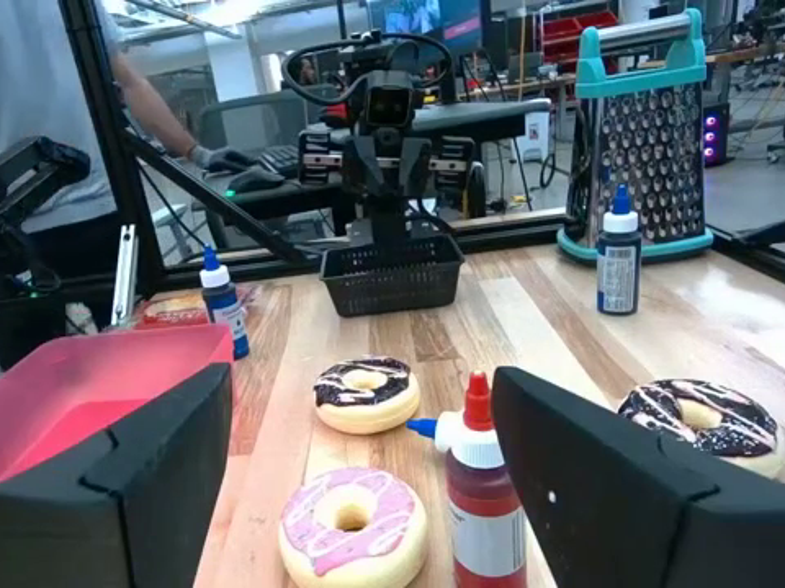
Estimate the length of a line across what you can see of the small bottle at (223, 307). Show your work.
True size: about 11.7 cm
Edge pixels: (204, 248), (240, 356)
Size in pixels = sqrt((240 - 204)^2 + (356 - 248)^2) = 114 px
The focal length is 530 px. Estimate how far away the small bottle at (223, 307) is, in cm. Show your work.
Depth = focal length * true size / size in pixels = 530 * 11.7 / 114 = 54.4 cm
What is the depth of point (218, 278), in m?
0.524
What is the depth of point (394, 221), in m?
0.625
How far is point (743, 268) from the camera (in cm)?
55.6
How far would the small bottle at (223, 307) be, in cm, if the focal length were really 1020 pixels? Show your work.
Depth = focal length * true size / size in pixels = 1020 * 11.7 / 114 = 104.7 cm
